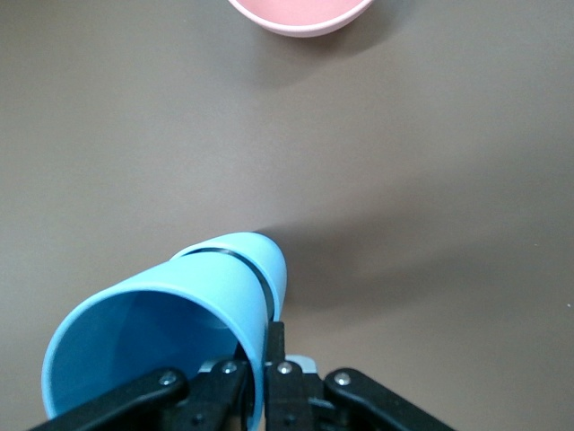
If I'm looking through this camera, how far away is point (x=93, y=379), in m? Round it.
0.15 m
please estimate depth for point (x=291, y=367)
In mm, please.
117 mm
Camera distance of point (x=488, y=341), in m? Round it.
0.29 m
